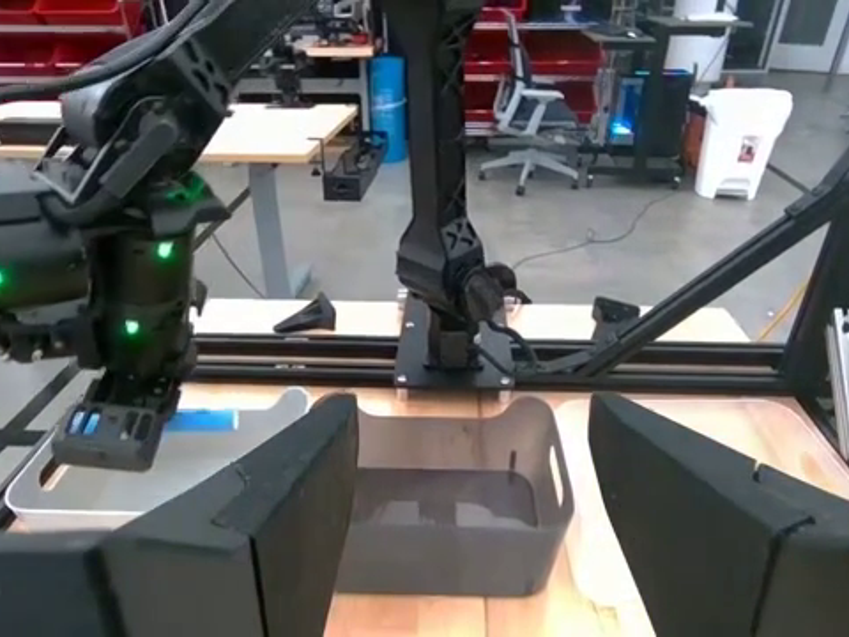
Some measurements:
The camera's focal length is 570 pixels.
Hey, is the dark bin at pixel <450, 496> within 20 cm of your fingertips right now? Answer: Nope.
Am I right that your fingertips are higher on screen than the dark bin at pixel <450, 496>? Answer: Yep.
